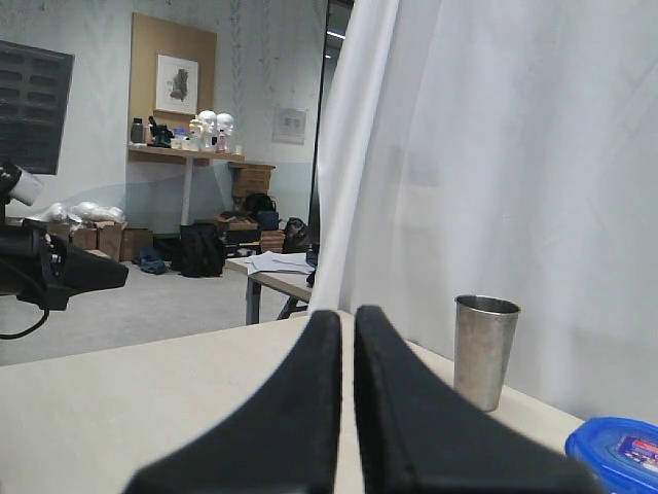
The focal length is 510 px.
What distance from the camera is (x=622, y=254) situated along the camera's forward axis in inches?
27.40

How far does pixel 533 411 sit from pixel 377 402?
76.4 centimetres

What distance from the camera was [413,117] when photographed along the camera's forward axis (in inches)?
36.85

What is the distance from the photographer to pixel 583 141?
0.725m

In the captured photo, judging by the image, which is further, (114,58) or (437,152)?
(114,58)

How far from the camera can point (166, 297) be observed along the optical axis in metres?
3.651

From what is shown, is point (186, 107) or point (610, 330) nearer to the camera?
point (610, 330)

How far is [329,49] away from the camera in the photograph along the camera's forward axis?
5.008m

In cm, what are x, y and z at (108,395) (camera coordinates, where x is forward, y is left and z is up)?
(67.2, 28.9, -22.3)

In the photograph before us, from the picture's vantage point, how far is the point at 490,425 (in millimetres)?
67

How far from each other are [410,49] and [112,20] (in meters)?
3.921

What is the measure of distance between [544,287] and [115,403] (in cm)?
62.5

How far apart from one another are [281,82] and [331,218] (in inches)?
161.28

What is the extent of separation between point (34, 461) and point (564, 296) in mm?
701

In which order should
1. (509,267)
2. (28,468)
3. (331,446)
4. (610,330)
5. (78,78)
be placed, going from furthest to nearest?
(78,78), (509,267), (610,330), (28,468), (331,446)

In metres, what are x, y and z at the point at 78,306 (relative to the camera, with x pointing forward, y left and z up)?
(3.339, 1.629, -0.522)

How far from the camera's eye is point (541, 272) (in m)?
0.774

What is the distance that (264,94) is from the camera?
4.846 metres

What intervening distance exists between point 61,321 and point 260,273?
2097 mm

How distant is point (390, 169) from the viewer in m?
0.986

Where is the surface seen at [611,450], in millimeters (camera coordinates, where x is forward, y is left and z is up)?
(302, -167, -132)

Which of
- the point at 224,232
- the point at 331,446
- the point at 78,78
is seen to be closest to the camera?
the point at 331,446

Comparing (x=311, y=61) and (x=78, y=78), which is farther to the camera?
(x=311, y=61)
